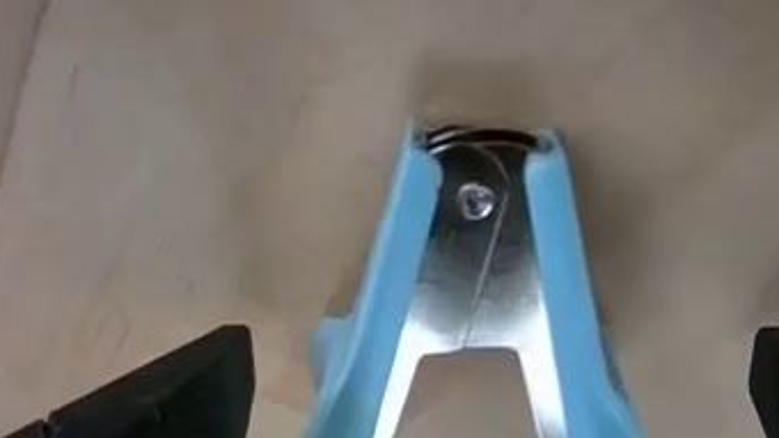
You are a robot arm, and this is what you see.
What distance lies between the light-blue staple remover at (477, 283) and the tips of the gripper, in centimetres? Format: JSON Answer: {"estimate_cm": 2.9}
